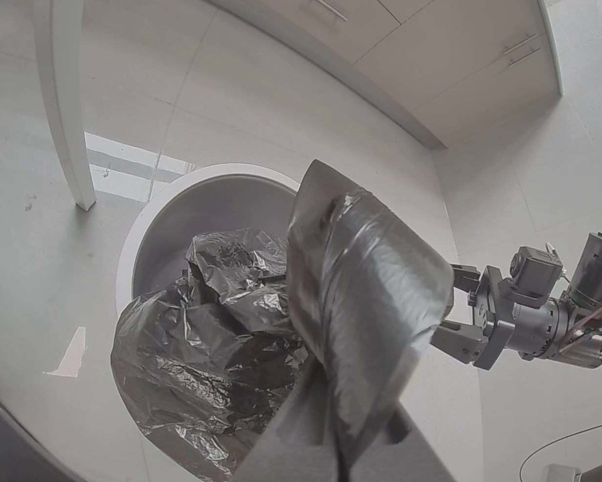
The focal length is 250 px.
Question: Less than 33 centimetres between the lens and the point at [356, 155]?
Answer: No.

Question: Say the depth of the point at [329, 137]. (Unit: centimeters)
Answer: 73.6 centimetres.

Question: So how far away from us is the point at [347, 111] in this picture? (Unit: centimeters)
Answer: 85.2 centimetres.

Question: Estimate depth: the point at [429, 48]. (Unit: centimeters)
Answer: 64.4 centimetres.

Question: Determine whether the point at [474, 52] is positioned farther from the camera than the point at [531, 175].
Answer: No.

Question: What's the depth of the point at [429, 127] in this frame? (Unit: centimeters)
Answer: 104.7 centimetres.

